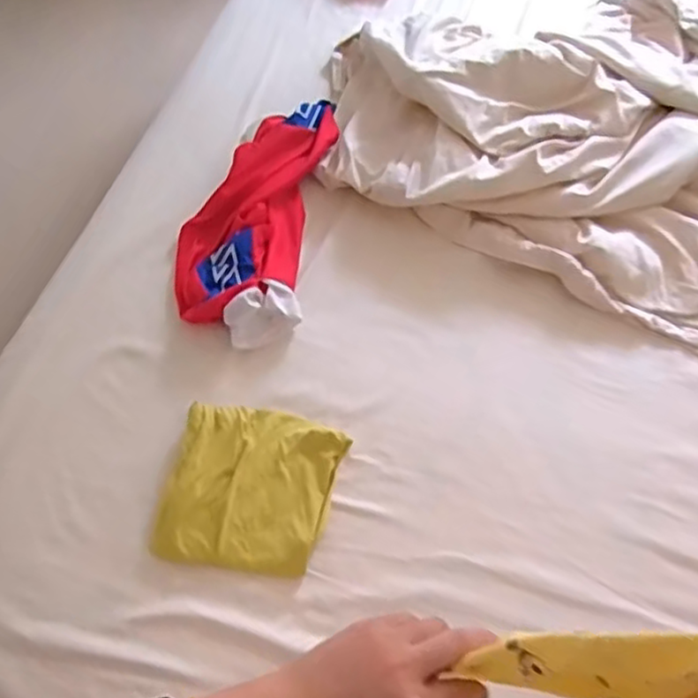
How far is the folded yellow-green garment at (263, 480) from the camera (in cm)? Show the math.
Edges: (276, 410), (222, 568)
Actual size ≈ 20.2 cm
Apparent size = √((276 - 222)² + (568 - 410)²) = 167 px
Focal length ≈ 680 px
Distance = focal length × actual size / apparent size = 680 × 20.2 / 167 = 82.3 cm
